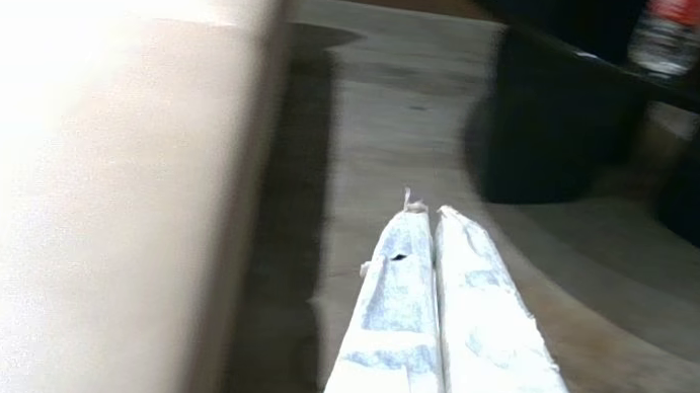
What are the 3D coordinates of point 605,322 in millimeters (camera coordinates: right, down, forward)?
(423, 209, 1066)

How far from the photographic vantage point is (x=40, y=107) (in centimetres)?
57.5

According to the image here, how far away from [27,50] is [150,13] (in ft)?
0.543

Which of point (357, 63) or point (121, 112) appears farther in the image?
point (357, 63)

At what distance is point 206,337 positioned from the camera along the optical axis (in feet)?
1.414

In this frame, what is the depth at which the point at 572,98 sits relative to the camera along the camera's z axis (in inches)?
44.73

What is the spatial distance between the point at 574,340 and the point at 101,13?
811mm

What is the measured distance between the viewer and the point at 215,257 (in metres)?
0.478

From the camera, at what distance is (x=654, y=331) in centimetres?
106.1

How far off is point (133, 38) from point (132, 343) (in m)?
0.431

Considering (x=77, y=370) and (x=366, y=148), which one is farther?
(x=366, y=148)

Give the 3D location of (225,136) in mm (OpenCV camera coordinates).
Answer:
(-110, -52, 595)

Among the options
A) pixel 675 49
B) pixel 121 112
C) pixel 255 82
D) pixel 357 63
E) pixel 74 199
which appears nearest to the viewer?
pixel 74 199

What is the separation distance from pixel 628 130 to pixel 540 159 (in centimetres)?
36.9

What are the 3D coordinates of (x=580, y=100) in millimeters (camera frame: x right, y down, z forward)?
(396, -162, 1139)

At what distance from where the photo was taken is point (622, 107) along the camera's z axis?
45.57 inches

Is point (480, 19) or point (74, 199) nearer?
point (74, 199)

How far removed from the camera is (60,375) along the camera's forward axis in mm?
355

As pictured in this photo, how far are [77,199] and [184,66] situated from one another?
245 millimetres

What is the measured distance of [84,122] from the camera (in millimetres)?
568

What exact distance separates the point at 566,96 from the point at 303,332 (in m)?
0.599

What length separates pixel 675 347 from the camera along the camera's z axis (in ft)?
3.397

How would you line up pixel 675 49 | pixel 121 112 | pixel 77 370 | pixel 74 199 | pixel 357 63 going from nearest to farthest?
pixel 77 370, pixel 74 199, pixel 121 112, pixel 675 49, pixel 357 63
